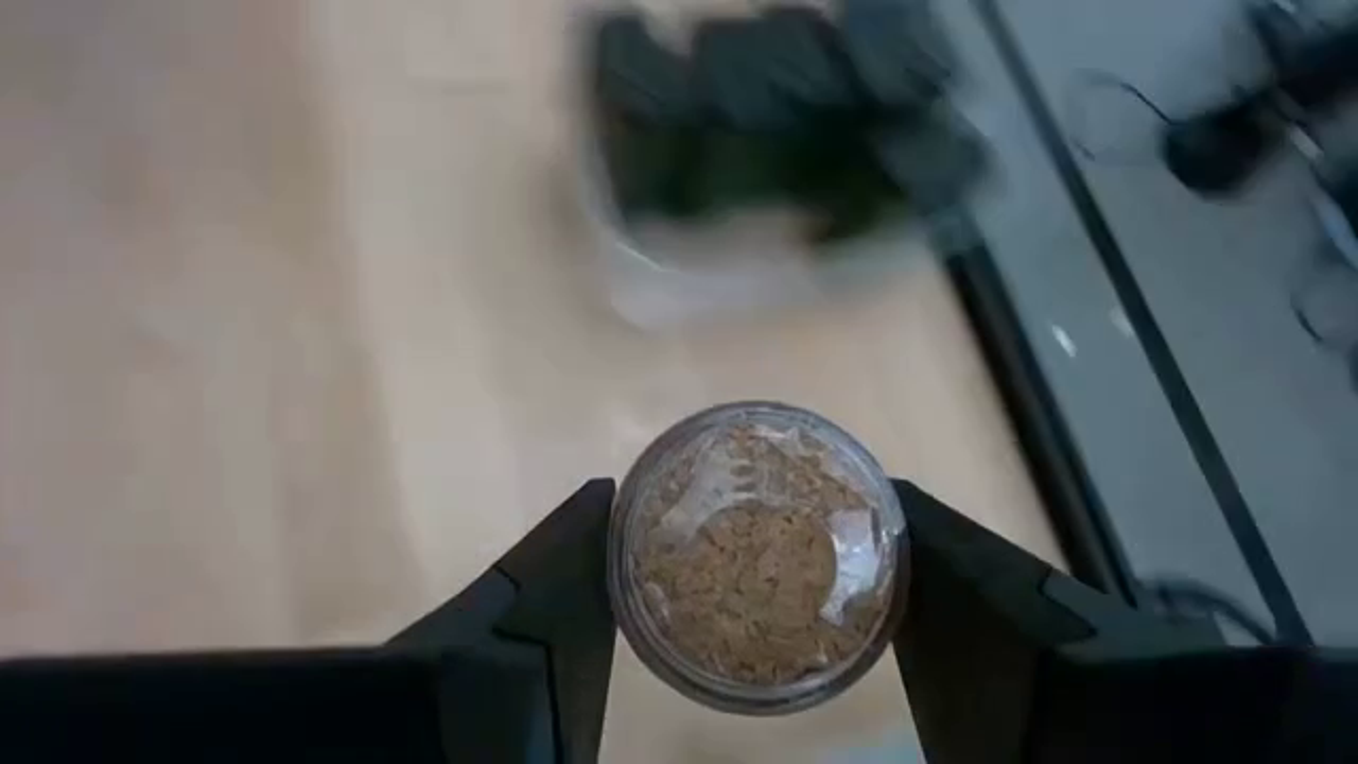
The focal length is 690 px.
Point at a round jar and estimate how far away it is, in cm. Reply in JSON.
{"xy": [756, 557], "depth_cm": 7.8}
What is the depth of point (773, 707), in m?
0.078
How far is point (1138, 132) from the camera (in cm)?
173.1
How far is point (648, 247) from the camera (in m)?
0.347
